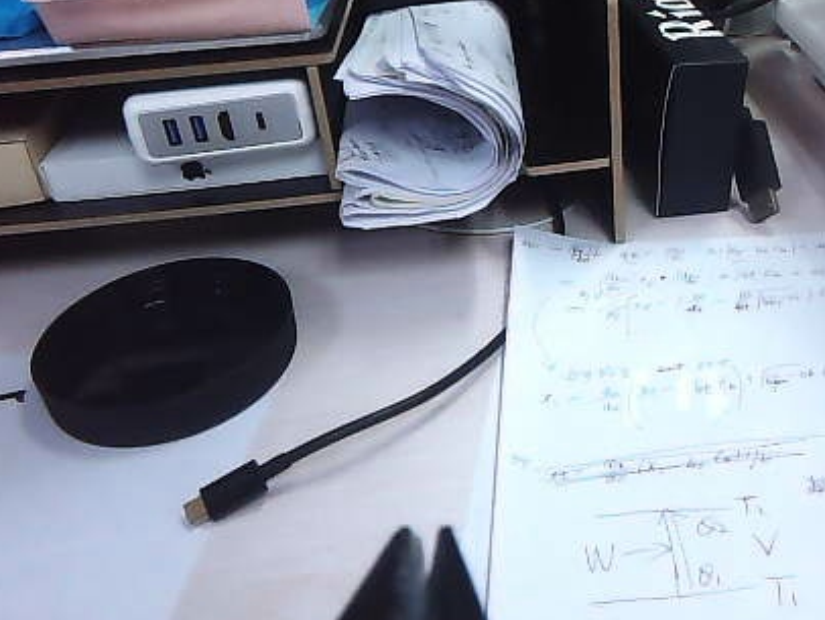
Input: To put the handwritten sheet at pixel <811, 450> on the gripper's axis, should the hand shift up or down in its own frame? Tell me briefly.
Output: Shift down.
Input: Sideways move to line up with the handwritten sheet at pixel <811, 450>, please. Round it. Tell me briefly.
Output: Something like 10 cm right.
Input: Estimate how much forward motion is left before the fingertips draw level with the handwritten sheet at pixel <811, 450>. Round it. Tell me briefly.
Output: 16 cm more.
